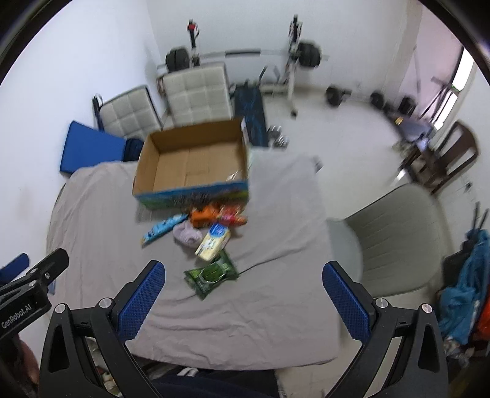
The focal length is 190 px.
Suppose the image were accidentally flipped left-to-right. On which side of centre would the blue tube then be, left or right?
a: right b: left
a
Would swinging the camera right bring the blue tube closer to the middle of the image?
a: yes b: no
b
If a report wrongly lists one of the yellow-white packet seen at column 213, row 242 or the open empty cardboard box seen at column 193, row 162 as the larger, which one does it list?
a: the open empty cardboard box b: the yellow-white packet
b
